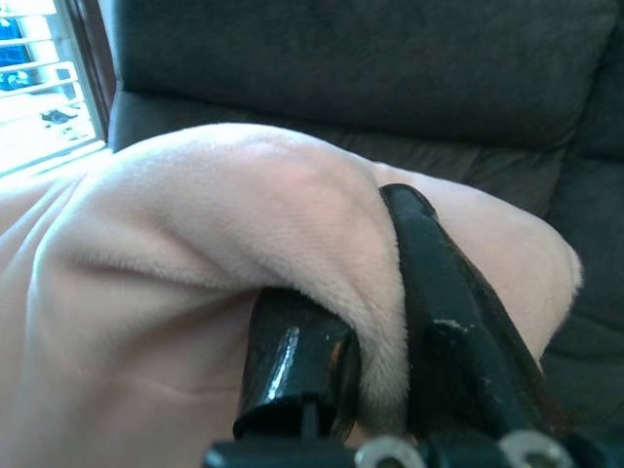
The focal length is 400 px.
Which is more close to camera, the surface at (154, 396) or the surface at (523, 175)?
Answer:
The surface at (154, 396)
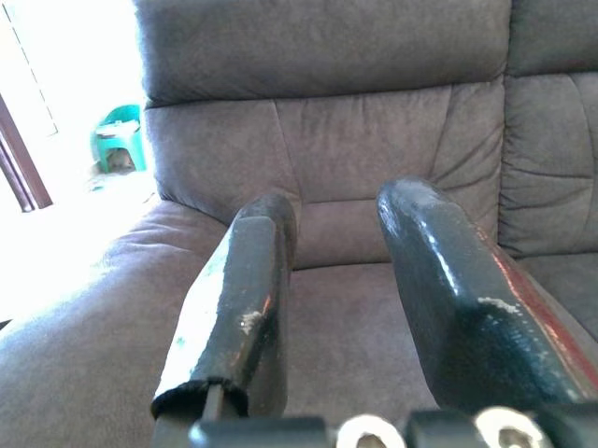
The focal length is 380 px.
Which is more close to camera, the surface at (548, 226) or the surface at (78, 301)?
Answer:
The surface at (78, 301)
